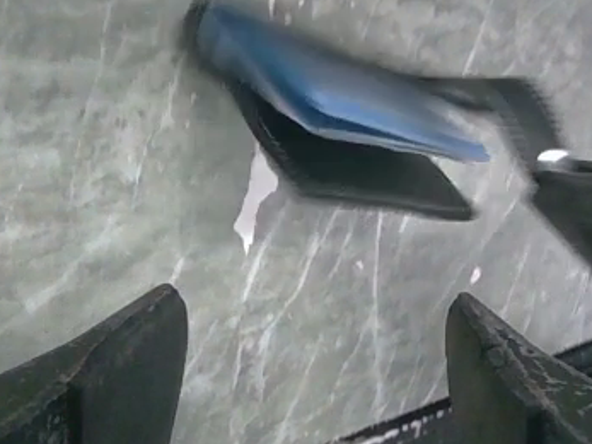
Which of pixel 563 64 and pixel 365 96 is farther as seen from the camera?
pixel 563 64

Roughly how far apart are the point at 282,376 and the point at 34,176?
14.7 centimetres

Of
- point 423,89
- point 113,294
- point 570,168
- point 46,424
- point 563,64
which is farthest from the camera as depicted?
point 563,64

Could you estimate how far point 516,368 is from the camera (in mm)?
98

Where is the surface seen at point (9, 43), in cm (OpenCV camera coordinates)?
(-8.2, -5.1, 21.6)

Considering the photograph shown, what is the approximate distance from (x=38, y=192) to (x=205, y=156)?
0.063m

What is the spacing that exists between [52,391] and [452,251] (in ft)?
1.072

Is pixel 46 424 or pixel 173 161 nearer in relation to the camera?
pixel 46 424

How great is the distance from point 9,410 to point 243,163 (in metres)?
0.204

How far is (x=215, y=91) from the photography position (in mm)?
268

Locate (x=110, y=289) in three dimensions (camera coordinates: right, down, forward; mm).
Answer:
(-63, 23, 258)

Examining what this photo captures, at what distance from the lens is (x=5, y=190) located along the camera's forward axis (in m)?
0.226

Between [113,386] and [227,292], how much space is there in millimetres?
191

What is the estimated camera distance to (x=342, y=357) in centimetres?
35.3

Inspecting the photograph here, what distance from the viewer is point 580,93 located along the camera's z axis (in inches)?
18.02

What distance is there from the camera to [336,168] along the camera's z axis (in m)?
0.222

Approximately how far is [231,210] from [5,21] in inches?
4.18

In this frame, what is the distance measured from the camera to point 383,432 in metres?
0.391

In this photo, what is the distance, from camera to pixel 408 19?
0.330m

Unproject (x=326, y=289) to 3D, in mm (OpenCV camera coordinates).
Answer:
(15, 30, 334)

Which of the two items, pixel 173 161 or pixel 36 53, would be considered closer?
pixel 36 53

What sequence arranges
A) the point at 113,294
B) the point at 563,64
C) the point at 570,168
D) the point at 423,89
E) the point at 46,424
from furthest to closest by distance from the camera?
the point at 563,64 → the point at 113,294 → the point at 423,89 → the point at 570,168 → the point at 46,424

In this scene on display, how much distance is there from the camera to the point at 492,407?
98 mm
